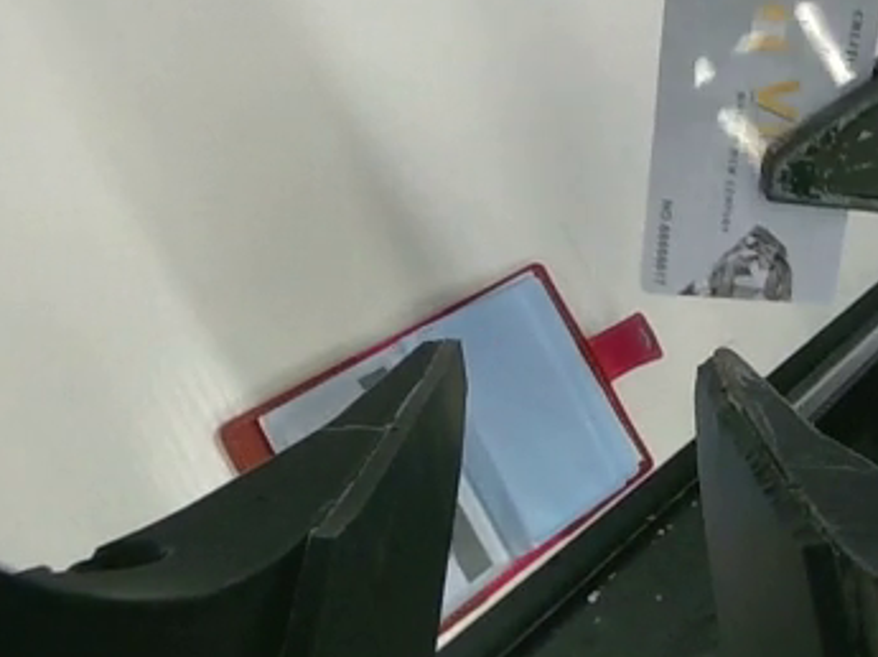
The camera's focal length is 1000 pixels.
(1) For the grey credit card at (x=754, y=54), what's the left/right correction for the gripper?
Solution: right 4.5 centimeters
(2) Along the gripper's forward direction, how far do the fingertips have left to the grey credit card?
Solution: around 11.6 centimeters
